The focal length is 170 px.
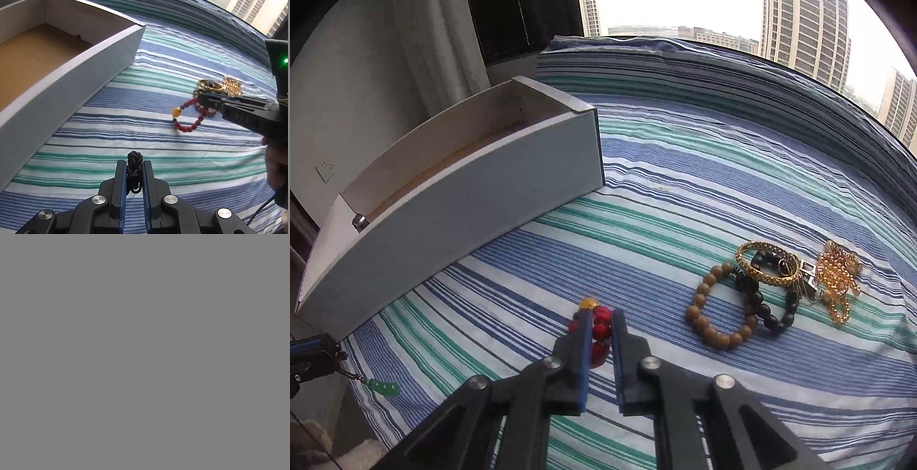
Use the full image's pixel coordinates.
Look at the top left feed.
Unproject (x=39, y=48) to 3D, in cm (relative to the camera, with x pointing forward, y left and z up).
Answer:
(32.7, 23.9, 16.1)

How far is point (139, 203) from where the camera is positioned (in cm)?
21.8

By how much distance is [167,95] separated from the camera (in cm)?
36.4

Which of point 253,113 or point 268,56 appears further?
point 268,56

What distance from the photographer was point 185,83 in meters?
0.41

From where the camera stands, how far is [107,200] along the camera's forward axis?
76 mm

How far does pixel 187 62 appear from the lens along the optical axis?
18.73 inches

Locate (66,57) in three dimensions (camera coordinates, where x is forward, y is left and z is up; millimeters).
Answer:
(335, 164, 131)

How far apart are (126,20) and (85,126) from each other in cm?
22.2

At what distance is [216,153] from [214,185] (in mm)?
65

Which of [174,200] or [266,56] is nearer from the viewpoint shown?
[174,200]

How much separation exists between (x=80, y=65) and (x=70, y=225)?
0.19 metres

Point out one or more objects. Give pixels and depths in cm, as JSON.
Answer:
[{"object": "box", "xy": [66, 92], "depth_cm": 20.7}]

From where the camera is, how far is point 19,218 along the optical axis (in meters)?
0.15

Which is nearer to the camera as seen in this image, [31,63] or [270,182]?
[270,182]

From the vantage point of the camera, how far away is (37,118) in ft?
0.57

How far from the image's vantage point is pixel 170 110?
339 millimetres

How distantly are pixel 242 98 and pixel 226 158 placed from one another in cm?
13.2
